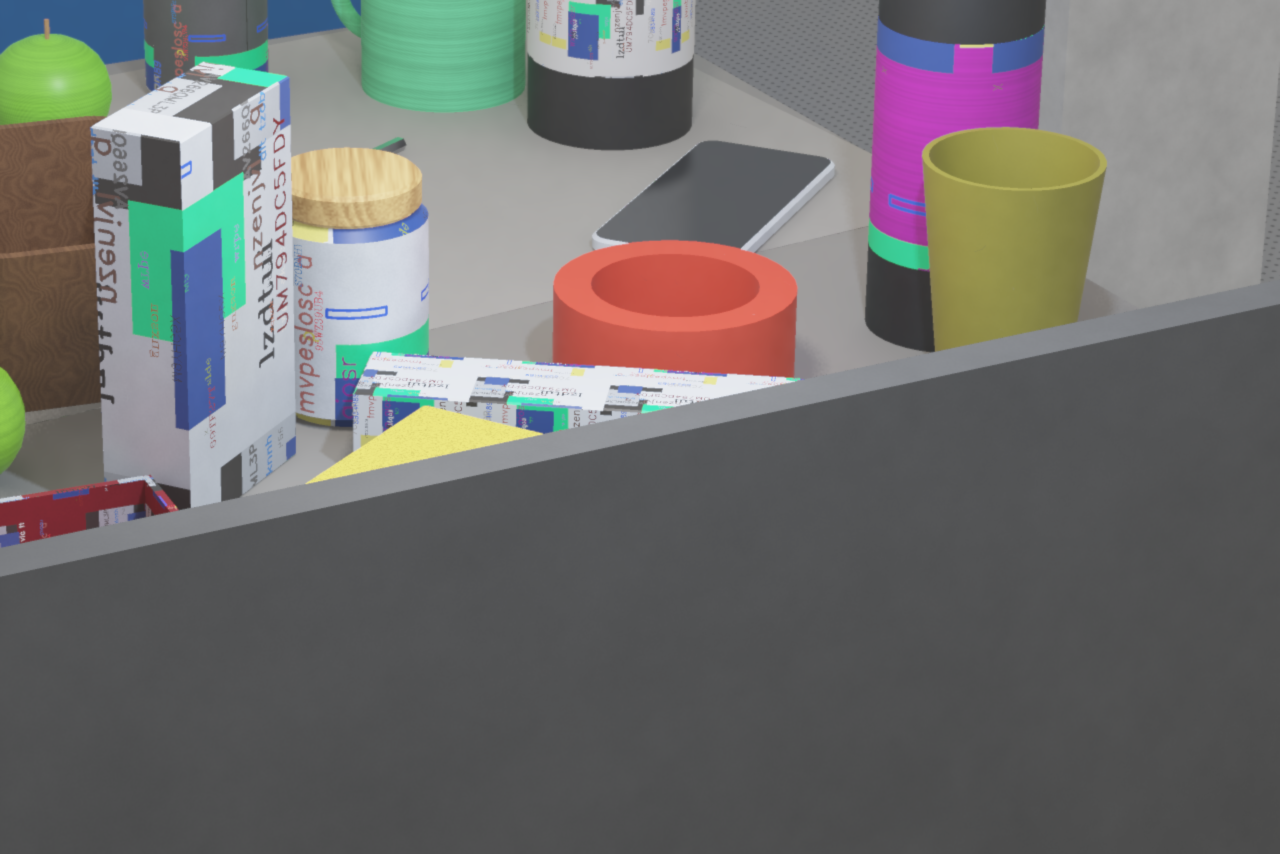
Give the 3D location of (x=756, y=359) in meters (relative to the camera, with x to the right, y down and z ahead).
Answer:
(0.051, -0.030, 1.773)

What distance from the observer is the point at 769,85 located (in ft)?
13.745

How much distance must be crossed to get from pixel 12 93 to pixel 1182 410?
2.506ft

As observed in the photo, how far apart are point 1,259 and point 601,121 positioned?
0.442m

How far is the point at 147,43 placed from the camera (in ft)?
7.058

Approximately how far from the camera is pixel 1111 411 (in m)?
1.505

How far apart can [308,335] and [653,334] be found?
0.150m

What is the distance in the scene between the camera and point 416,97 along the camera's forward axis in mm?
2149

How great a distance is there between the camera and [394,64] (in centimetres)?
214.8

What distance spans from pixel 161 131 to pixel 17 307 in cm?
18.2

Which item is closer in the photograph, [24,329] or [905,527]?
[905,527]

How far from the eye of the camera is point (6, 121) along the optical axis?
2.060m

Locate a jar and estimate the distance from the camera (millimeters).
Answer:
[354,272], 1736 millimeters

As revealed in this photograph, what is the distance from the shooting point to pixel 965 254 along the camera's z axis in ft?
5.791

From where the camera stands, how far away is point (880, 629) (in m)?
1.488

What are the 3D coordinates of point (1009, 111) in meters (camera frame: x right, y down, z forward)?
(0.167, -0.143, 1.819)

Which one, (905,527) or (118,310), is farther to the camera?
(118,310)

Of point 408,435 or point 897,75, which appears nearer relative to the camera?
point 408,435

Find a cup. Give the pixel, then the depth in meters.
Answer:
(1008, 230), 1.751 meters
